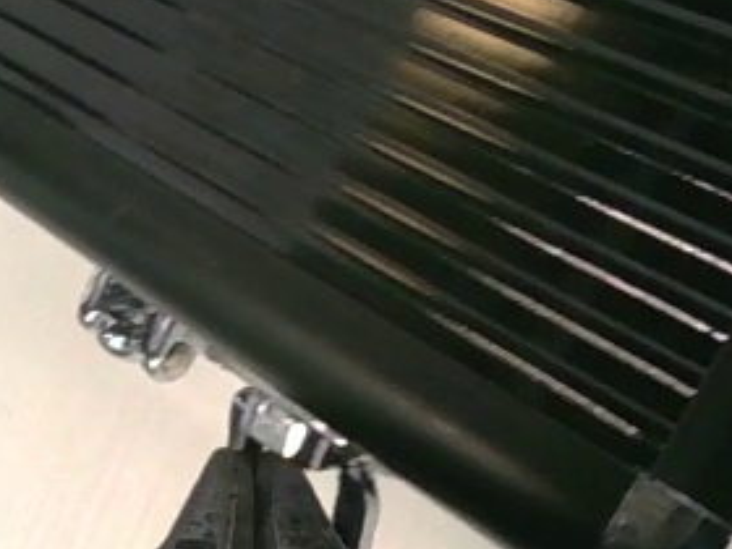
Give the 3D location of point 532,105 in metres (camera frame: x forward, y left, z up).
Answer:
(0.107, -0.015, 0.015)

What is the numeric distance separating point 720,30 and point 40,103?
0.08 meters

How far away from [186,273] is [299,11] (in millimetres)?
31

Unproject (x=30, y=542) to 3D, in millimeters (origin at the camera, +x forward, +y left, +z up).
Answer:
(220, 68, -54)

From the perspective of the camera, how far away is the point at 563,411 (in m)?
0.10

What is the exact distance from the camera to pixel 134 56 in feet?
0.44

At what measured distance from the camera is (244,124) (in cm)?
12.3

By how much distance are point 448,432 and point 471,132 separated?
0.094 feet

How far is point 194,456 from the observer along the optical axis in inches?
7.96

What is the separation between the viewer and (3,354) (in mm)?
232

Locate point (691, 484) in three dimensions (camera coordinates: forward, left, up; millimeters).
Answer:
(93, -26, -17)

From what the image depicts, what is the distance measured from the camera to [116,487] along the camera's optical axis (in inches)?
8.28

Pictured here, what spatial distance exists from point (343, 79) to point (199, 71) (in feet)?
0.06

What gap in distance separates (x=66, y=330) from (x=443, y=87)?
0.13 m

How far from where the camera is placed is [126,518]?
0.21 meters

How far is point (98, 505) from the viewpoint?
0.697 ft

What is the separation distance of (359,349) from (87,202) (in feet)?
0.14

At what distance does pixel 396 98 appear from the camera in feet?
0.38
